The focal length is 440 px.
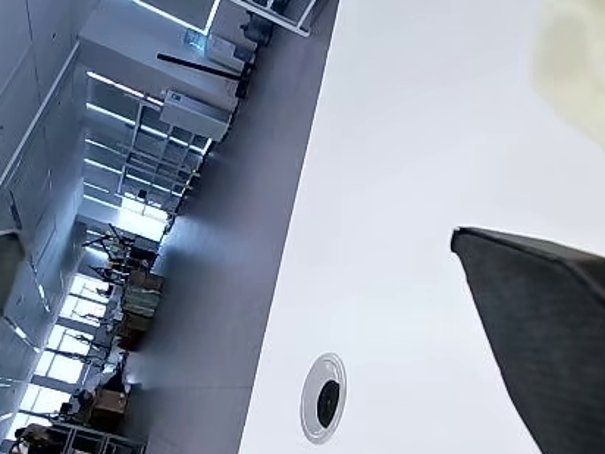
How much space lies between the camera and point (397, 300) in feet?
1.001

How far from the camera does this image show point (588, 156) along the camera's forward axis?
0.208 metres

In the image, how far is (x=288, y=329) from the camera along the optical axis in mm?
482

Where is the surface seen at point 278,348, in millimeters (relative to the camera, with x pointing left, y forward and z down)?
(27, 482, 134)

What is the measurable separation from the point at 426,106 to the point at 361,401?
0.796 ft

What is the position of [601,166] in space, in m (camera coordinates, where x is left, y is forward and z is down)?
(-0.127, 0.200, -0.026)

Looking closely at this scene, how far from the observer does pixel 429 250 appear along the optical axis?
29.6 centimetres

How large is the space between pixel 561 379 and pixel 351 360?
0.890 feet

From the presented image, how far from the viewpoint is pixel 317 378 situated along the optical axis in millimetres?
366

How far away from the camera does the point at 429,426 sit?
0.761 feet

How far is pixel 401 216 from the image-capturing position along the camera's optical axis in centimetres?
34.8

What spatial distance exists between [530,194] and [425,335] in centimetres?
9.6

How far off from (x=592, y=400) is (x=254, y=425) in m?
0.448

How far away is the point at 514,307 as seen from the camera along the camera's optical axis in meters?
0.078

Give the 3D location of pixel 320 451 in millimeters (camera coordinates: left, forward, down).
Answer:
(-13, 316, 160)

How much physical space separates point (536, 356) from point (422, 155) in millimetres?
300

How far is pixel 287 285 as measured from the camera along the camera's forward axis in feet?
1.791
